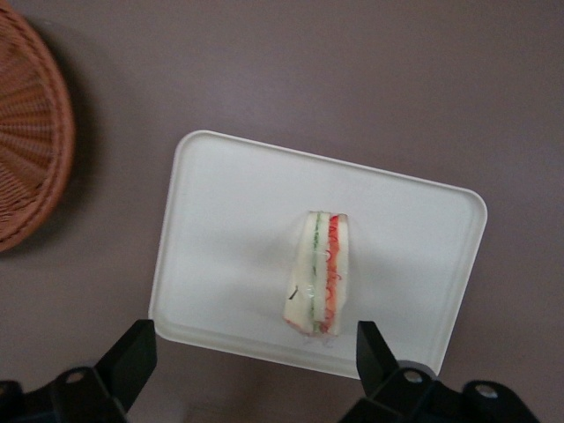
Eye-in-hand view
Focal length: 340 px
tray visible? (yes/no)
Yes
Give me the range from the camera to the spot at pixel (49, 135). Round it. Reply in plain English.
39 cm from the camera.
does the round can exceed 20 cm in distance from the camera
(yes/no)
I can't tell, because I don't see any round can.
what's the real distance the sandwich at (322, 273) to the spot at pixel (129, 220)
Round it. Reply in plain English.
Best guess: 24 cm.
The spot at pixel (77, 337) to the spot at pixel (121, 281), how far? Round it. Reply in plain English.
Estimated: 10 cm.
